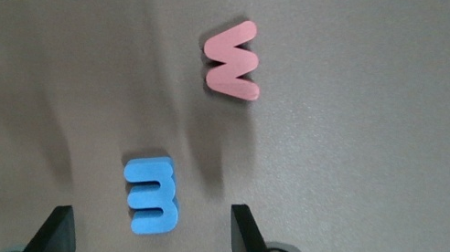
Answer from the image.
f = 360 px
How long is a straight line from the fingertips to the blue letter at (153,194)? Approx. 13 mm.
